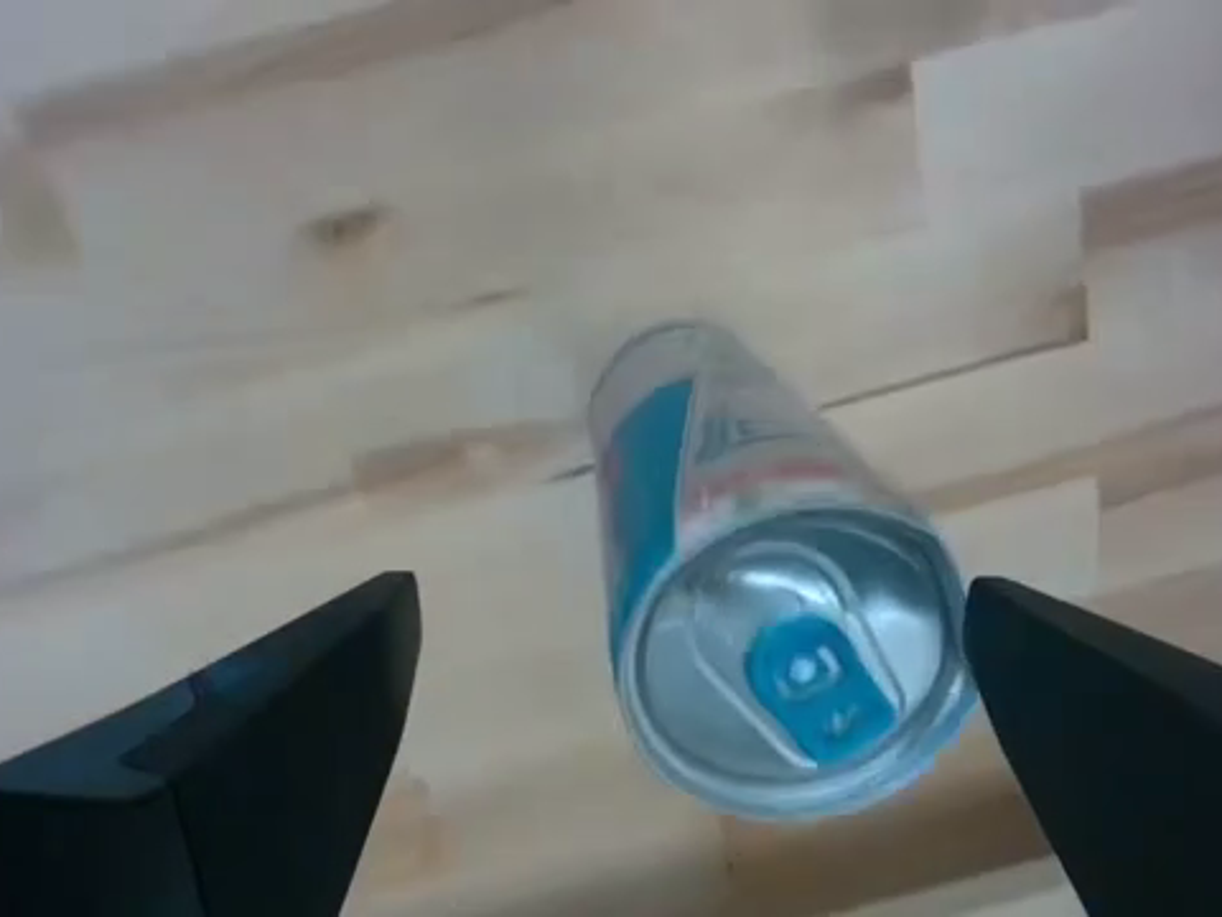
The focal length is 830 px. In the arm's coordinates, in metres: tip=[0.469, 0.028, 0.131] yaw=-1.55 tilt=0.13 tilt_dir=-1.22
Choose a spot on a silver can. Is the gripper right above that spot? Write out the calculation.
Silver can: at (785, 587)
Going straight down, the gripper lands at: (696, 608)
Gap right in the image: about 0.012 m
Gap up in the image: about 0.002 m
Image right, in the arm's axes = (cos(yaw), sin(yaw)) = (cos(-1.55), sin(-1.55)) = (0.021, -1.000)
Image up, in the arm's axes = (-sin(yaw), cos(yaw)) = (1.000, 0.021)
Move = gap right * image right + gap up * image up = 0.012 * (0.021, -1.000) + 0.002 * (1.000, 0.021) = (0.002, -0.012) m
Target = tip + move = (0.469, 0.028) + (0.002, -0.012) = (0.471, 0.016) m
Length of the move = sqrt(0.002^2 + (-0.012)^2) = 0.012 m
Lined up (within 0.02 m)? 0.012 < 0.02, so yes
